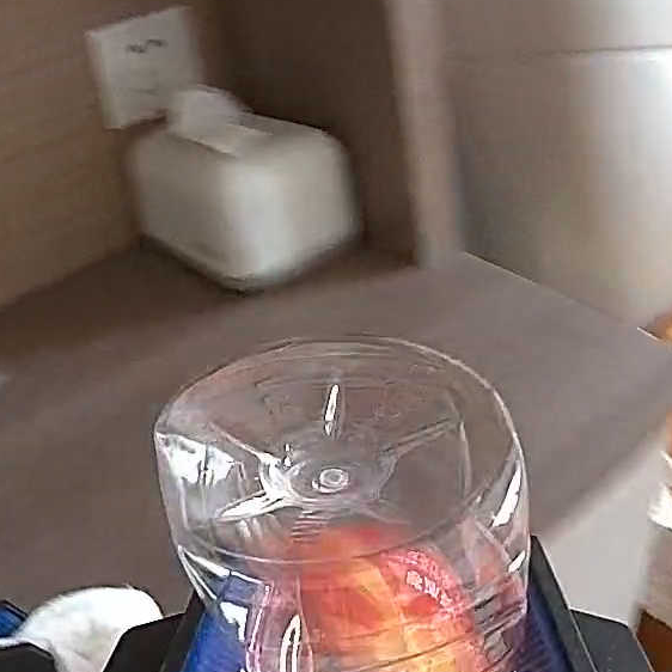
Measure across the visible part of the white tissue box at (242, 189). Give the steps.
Actual size: about 11.4 cm
Edge pixels: (232, 121), (258, 287)
Apparent size = sqrt((258 - 232)^2 + (287 - 121)^2) = 168 px
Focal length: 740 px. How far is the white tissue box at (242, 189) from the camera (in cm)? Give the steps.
Distance from the camera = focal length * actual size / apparent size = 740 * 11.4 / 168 = 50.2 cm
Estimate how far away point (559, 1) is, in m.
0.57
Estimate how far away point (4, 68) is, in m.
0.46
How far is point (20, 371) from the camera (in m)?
0.47
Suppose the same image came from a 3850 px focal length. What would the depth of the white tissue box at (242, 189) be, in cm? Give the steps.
Distance from the camera = focal length * actual size / apparent size = 3850 * 11.4 / 168 = 261.2 cm
